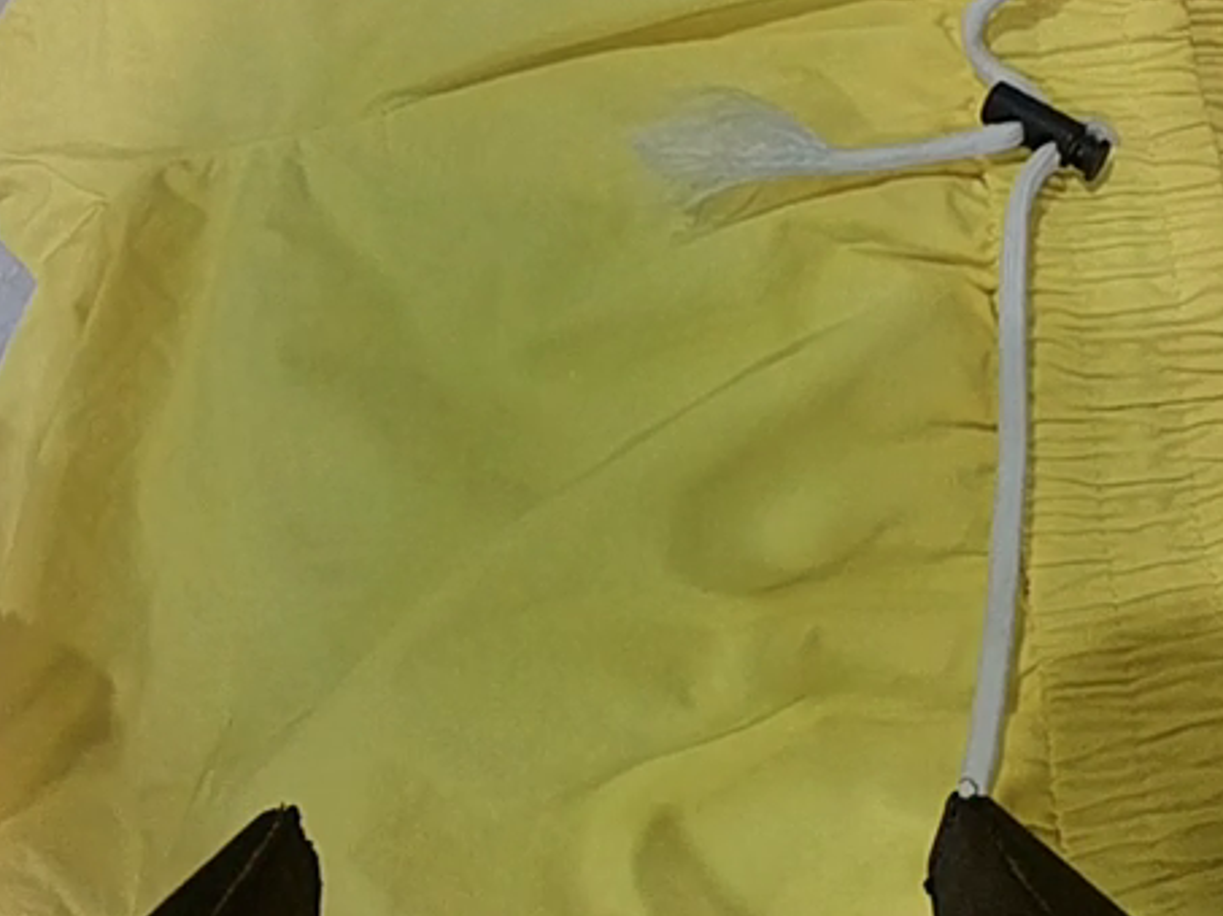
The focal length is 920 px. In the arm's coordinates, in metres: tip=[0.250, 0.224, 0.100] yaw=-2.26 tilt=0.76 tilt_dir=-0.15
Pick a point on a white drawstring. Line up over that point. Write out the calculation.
White drawstring: pixel (1013, 420)
Where the gripper would land: (792, 750)
Gap right in the image ~ 0.042 m
Gap up in the image ~ 0.055 m
Image right, in the arm's axes = (cos(yaw), sin(yaw)) = (cos(-2.26), sin(-2.26)) = (-0.636, -0.772)
Image up, in the arm's axes = (-sin(yaw), cos(yaw)) = (0.772, -0.636)
Move = gap right * image right + gap up * image up = 0.042 * (-0.636, -0.772) + 0.055 * (0.772, -0.636) = (0.016, -0.067) m
New position = tip + move = (0.250, 0.224) + (0.016, -0.067) = (0.266, 0.157) m
Distance to move = sqrt(0.016**2 + (-0.067)**2) = 0.069 m
Lined up before the move (within 0.02 m)? 0.069 >= 0.02, so no
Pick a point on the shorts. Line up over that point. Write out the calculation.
Shorts: pixel (503, 420)
Where the gripper would land: (792, 750)
Gap right in the image ~ -0.065 m
Gap up in the image ~ 0.067 m
Image right, in the arm's axes = (cos(yaw), sin(yaw)) = (cos(-2.26), sin(-2.26)) = (-0.636, -0.772)
Image up, in the arm's axes = (-sin(yaw), cos(yaw)) = (0.772, -0.636)
Move = gap right * image right + gap up * image up = -0.065 * (-0.636, -0.772) + 0.067 * (0.772, -0.636) = (0.093, 0.008) m
New position = tip + move = (0.250, 0.224) + (0.093, 0.008) = (0.343, 0.232) m
Distance to move = sqrt(0.093**2 + 0.008**2) = 0.093 m
Lined up before the move (within 0.02 m)? 0.093 >= 0.02, so no
